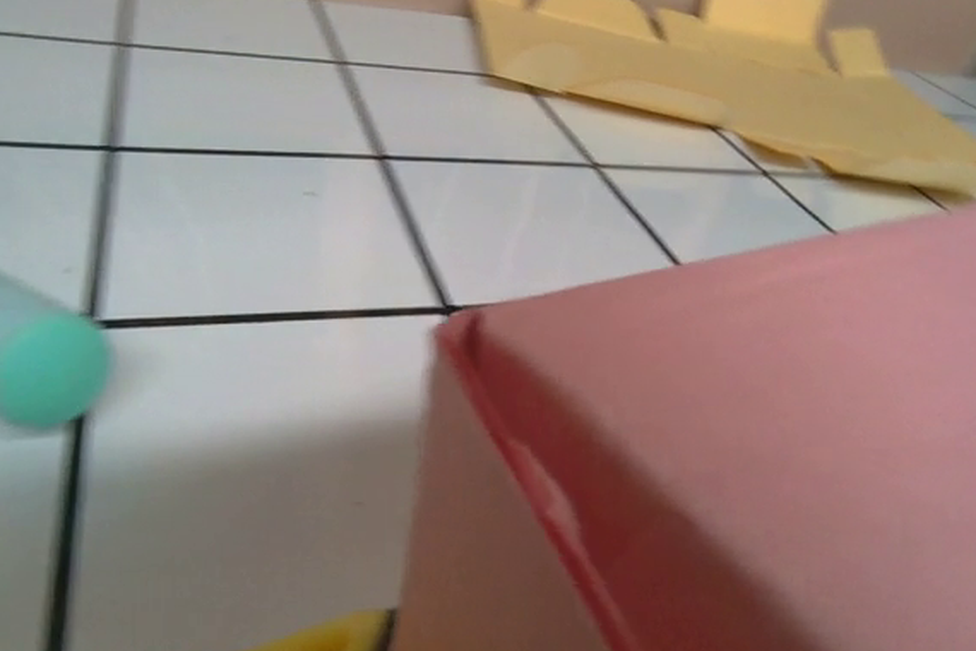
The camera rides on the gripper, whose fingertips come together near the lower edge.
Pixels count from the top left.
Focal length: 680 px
In the image, to point at the pink paper box at (718, 559), up or down for the end effector?
(A) up
(B) down
Answer: A
Where is the pink paper box at (718, 559) left-right relative to the gripper fingers, and how far?
Answer: Right 0.7in.
